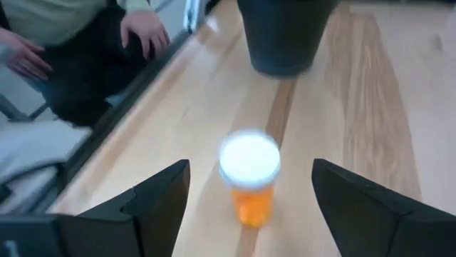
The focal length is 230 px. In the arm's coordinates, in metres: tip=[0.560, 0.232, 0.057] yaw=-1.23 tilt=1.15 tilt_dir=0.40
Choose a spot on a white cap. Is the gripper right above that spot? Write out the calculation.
White cap: at (249, 178)
Going straight down, the gripper lands at: (252, 169)
Error right in the image ~ -0.001 m
Error up in the image ~ -0.010 m
Image right, in the arm's axes = (cos(yaw), sin(yaw)) = (cos(-1.23), sin(-1.23)) = (0.334, -0.942)
Image up, in the arm's axes = (-sin(yaw), cos(yaw)) = (0.942, 0.334)
Move = error right * image right + error up * image up = -0.001 * (0.334, -0.942) + (-0.010) * (0.942, 0.334) = (-0.010, -0.002) m
New position = tip + move = (0.560, 0.232) + (-0.010, -0.002) = (0.550, 0.230) m
Length of the move = sqrt((-0.010)**2 + (-0.002)**2) = 0.010 m
Lined up (within 0.02 m)? 0.010 < 0.02, so yes
